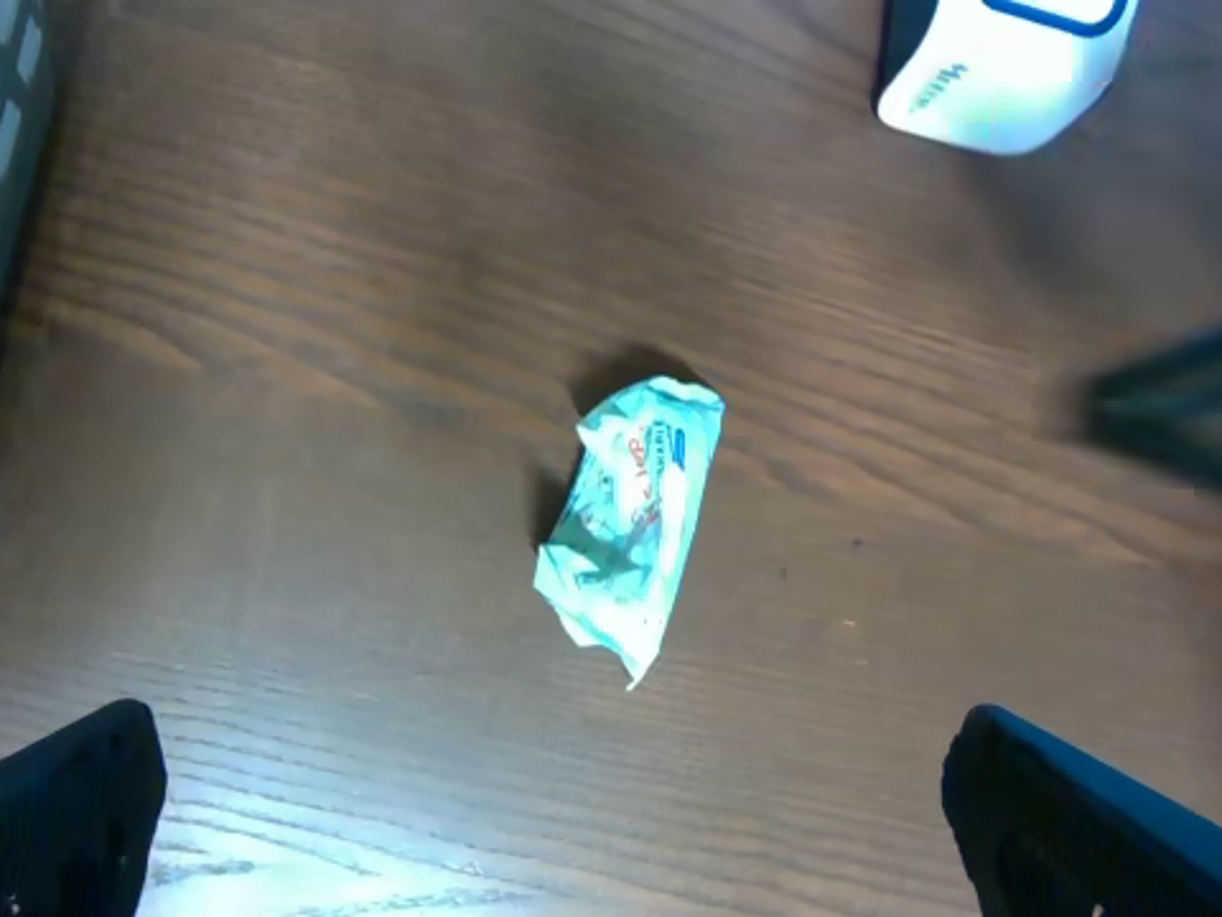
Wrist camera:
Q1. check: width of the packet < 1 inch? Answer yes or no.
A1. No.

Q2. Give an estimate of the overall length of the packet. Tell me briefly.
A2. Roughly 4.4 inches at its longest.

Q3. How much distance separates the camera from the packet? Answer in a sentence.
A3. I'd estimate 12.8 inches.

